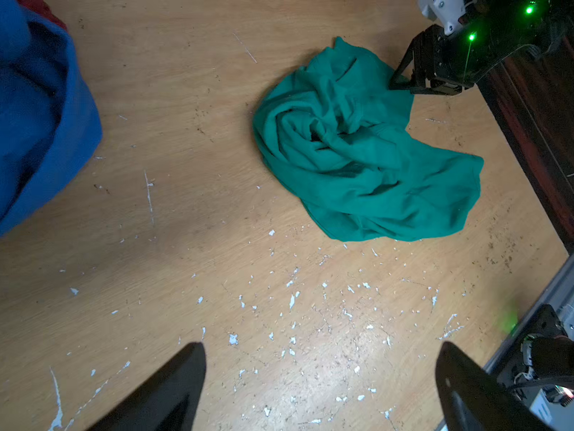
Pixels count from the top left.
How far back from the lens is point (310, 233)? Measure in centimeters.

Approximately 32.0 cm.

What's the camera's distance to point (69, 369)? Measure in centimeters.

Point (69, 369) sits about 23.1 cm away.

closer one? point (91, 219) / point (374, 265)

Point (91, 219) is closer.

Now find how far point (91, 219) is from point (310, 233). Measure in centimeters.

About 23.3 cm apart.

